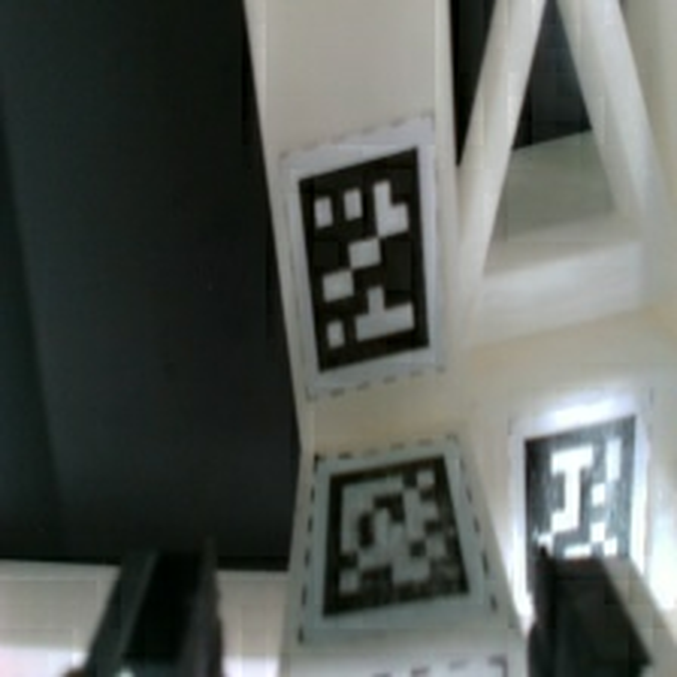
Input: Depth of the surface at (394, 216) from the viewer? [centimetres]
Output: 7.9 centimetres
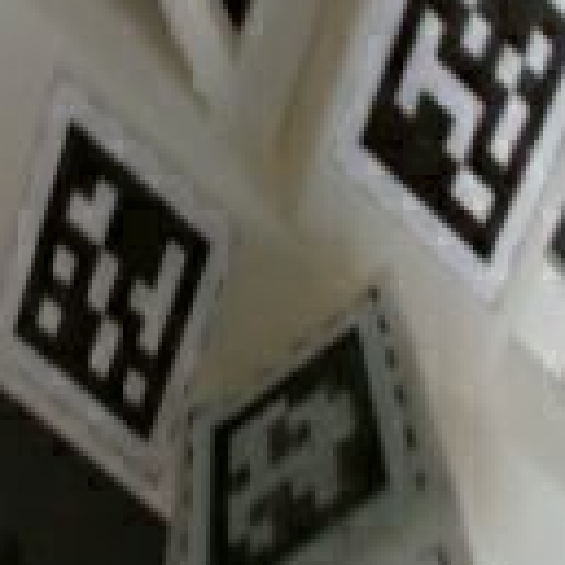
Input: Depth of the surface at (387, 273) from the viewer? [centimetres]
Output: 9.1 centimetres
